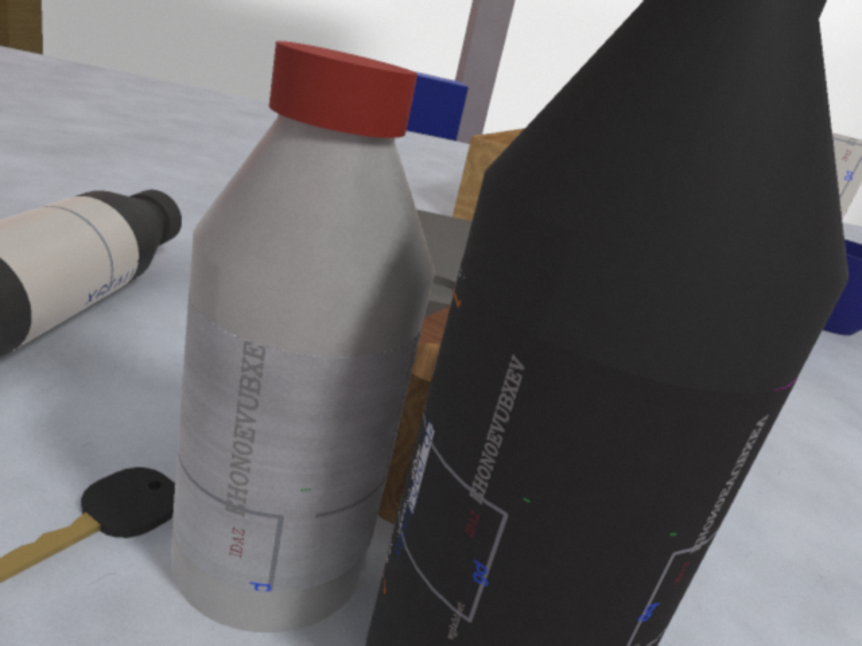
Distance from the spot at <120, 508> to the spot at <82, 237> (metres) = 0.132
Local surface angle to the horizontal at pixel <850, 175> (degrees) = 59
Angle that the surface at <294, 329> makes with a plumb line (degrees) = 0
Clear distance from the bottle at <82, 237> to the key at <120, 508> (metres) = 0.070
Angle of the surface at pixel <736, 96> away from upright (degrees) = 29
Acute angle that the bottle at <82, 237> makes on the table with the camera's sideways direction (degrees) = 82
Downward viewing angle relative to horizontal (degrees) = 24
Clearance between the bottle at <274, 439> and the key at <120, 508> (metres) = 0.004
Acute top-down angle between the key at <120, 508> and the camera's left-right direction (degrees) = 57
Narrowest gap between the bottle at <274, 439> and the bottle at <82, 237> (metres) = 0.096
